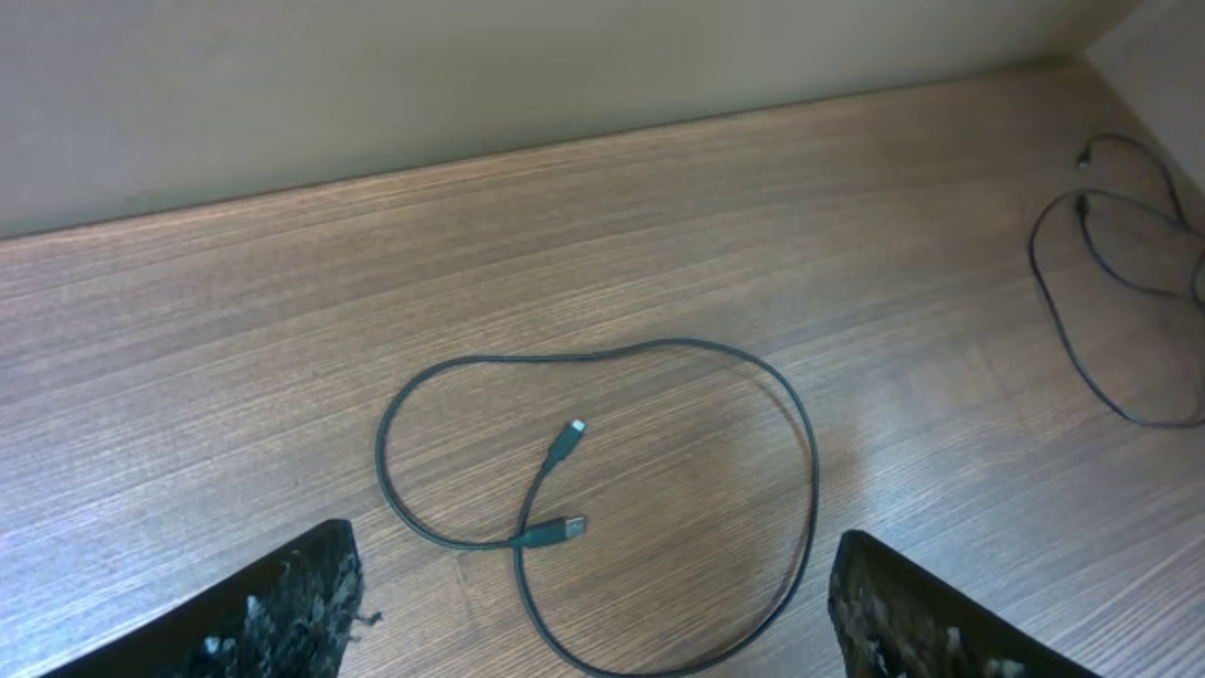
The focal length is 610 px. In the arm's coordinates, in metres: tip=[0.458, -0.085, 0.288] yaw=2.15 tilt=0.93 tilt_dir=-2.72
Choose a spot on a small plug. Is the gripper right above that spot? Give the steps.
Small plug: at (558, 530)
Where the gripper would land: (491, 615)
Error right in the picture ≈ 0.037 m
Error up in the picture ≈ 0.049 m
Picture right, in the arm's axes = (cos(yaw), sin(yaw)) = (cos(2.15), sin(2.15)) = (-0.547, 0.837)
Picture up, in the arm's axes = (-sin(yaw), cos(yaw)) = (-0.837, -0.547)
Move = error right × picture right + error up × picture up = 0.037 × (-0.547, 0.837) + 0.049 × (-0.837, -0.547) = (-0.061, 0.004) m
Goal = tip + move = (0.458, -0.085) + (-0.061, 0.004) = (0.397, -0.081) m
Length of the move = √((-0.061)² + 0.004²) = 0.061 m
Lined up (within 0.02 m)? 0.061 ≥ 0.02, so no
